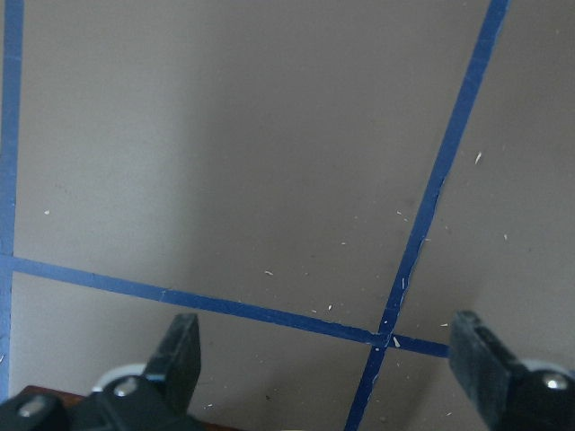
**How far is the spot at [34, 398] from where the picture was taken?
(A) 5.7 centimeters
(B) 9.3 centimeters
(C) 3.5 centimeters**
(B)

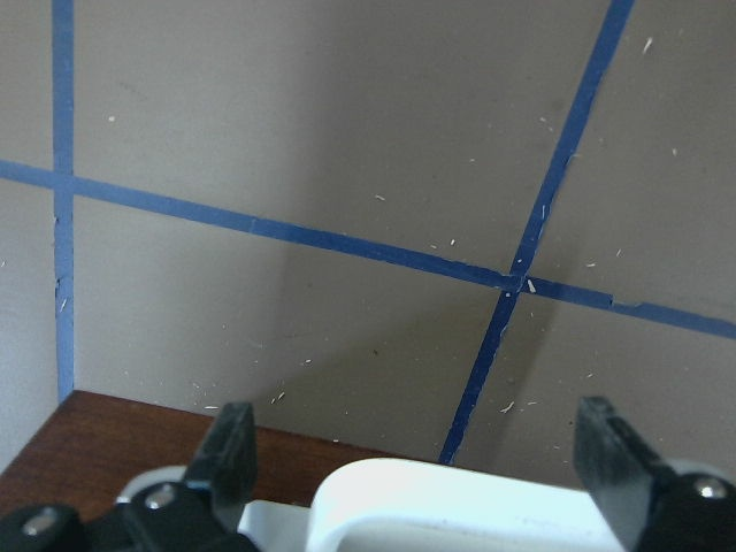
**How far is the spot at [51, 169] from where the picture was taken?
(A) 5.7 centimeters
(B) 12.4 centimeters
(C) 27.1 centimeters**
(C)

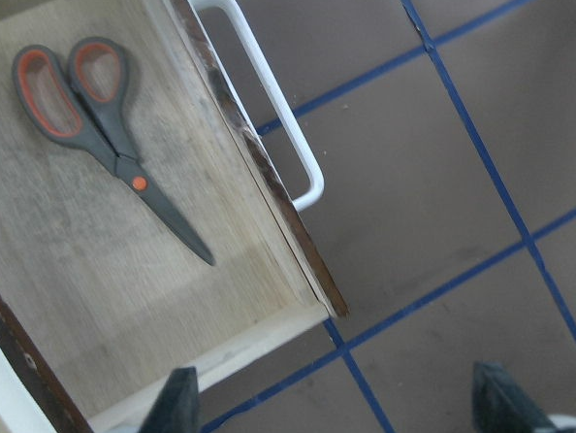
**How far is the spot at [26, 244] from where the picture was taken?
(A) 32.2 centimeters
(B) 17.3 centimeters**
(A)

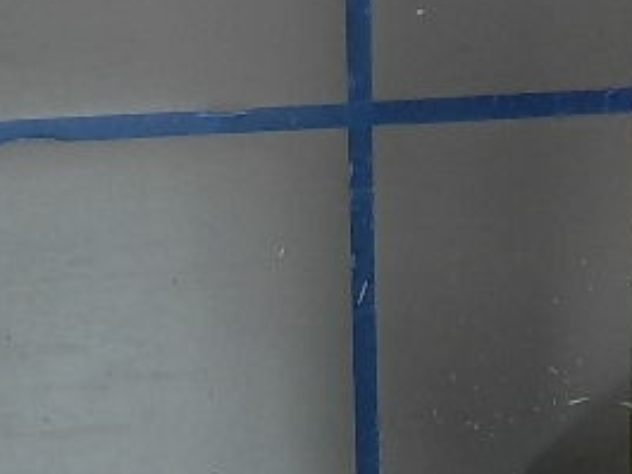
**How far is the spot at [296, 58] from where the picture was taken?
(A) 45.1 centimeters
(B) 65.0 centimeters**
(A)

